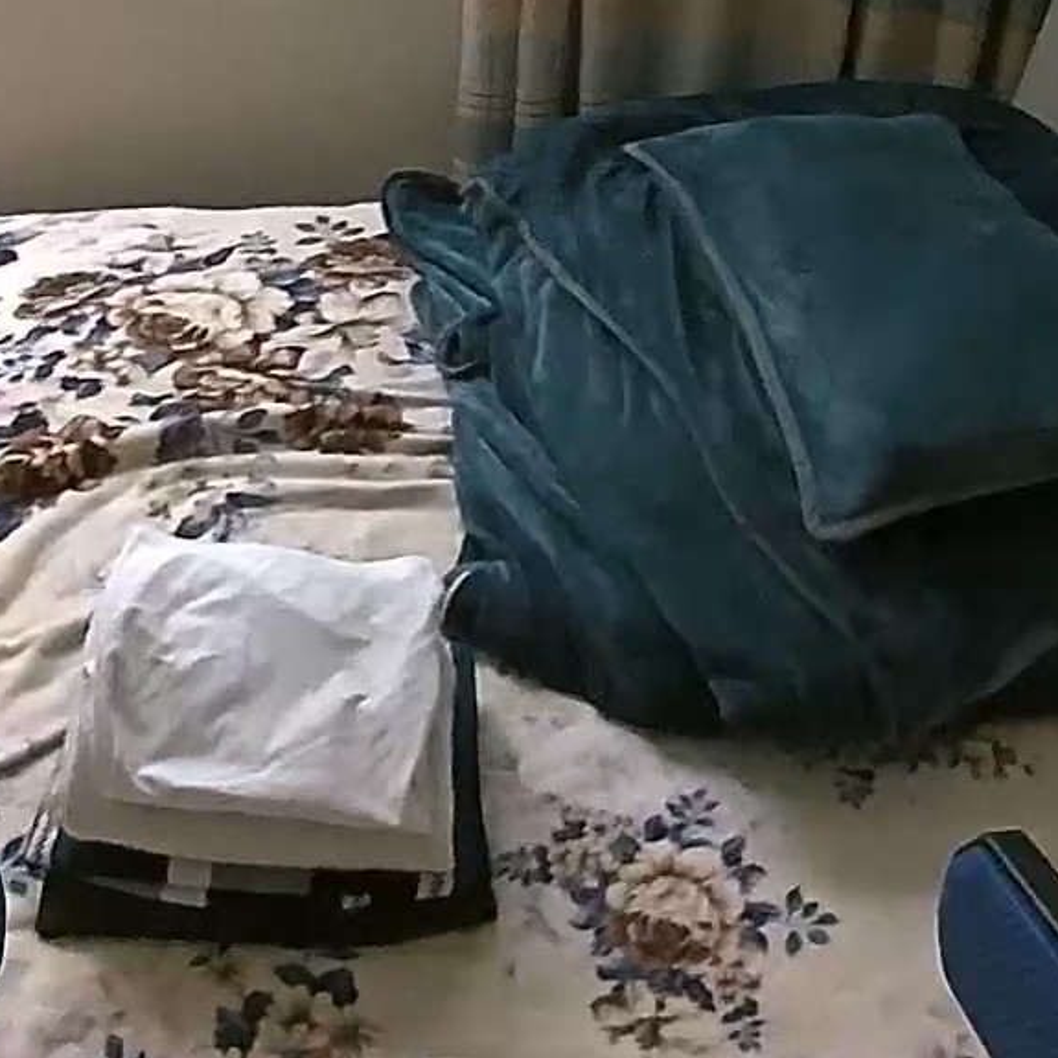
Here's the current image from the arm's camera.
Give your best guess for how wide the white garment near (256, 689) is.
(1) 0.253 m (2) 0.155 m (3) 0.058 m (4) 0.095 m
1

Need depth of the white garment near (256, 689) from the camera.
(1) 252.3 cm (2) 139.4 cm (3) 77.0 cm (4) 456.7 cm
3

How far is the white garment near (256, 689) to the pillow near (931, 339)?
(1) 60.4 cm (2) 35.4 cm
1

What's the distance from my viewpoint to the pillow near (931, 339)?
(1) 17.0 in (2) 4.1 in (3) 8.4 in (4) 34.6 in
4

